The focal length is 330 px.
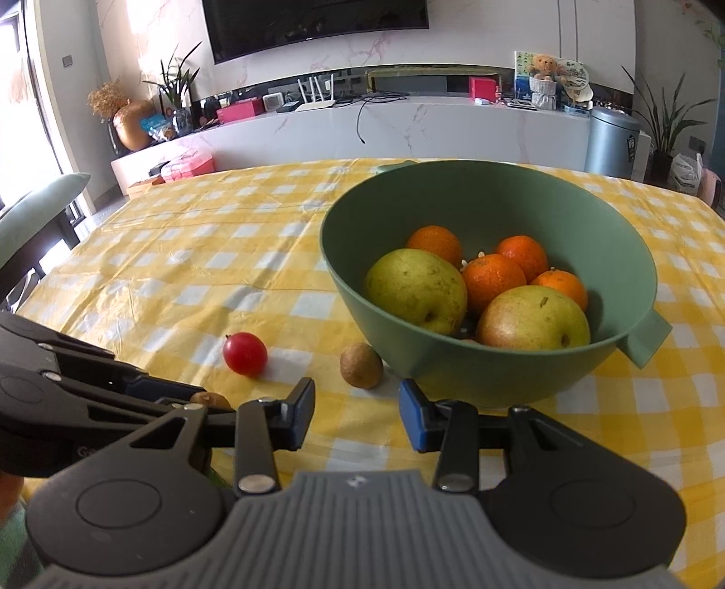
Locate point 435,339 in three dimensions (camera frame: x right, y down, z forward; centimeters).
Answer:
(2.7, 1.2, 11.5)

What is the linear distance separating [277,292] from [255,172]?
34.1cm

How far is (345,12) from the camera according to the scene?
122.7 cm

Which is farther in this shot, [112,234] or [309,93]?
[309,93]

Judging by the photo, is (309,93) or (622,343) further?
(309,93)

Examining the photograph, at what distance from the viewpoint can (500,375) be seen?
0.380ft

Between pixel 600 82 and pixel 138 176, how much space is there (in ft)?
9.798

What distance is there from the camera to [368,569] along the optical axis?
0.037m

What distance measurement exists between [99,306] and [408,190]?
34.6cm

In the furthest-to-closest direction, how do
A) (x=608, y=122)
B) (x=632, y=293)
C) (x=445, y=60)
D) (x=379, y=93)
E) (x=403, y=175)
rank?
(x=379, y=93) > (x=445, y=60) > (x=608, y=122) > (x=403, y=175) > (x=632, y=293)

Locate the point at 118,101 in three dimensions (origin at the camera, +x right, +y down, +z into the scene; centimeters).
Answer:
(-168.1, -142.9, 161.4)

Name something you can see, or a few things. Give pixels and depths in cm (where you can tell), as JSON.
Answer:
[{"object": "bin", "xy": [610, 141], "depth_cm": 103.5}, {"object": "counter", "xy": [363, 127], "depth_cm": 150.5}, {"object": "red cherry tomato", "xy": [245, 354], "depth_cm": 20.7}, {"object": "green bowl", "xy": [453, 367], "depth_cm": 12.0}, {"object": "chair", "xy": [32, 218]}]

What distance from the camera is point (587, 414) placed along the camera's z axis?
160mm

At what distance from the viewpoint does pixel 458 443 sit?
0.240 ft

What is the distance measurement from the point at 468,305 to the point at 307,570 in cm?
18.6

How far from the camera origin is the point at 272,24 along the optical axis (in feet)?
4.288

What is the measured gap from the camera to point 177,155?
5.839ft

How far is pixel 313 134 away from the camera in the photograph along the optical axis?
157.4 cm
